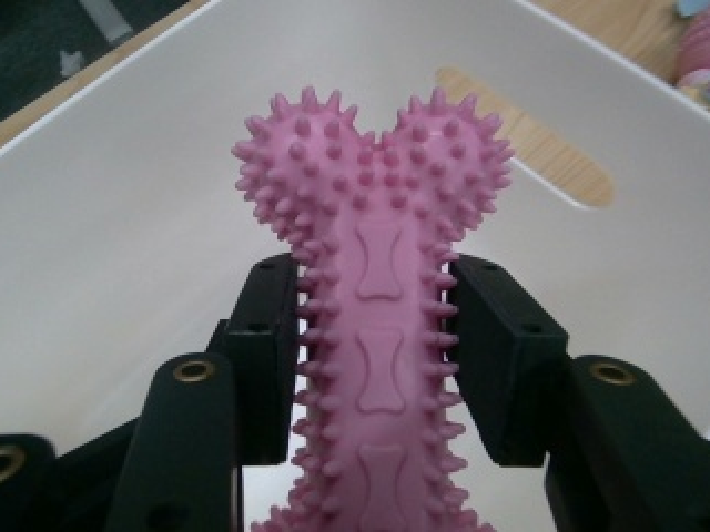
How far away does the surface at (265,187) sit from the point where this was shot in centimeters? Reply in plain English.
Along the camera's viewing axis, the surface at (265,187) is 8.5 centimetres out.
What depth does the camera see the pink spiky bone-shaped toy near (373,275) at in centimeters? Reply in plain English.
The pink spiky bone-shaped toy near (373,275) has a depth from the camera of 7.8 centimetres.
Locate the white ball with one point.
I can't answer that: there isn't a white ball in the photo.
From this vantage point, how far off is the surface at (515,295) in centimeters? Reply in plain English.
From the lens, the surface at (515,295) is about 8.4 centimetres away.
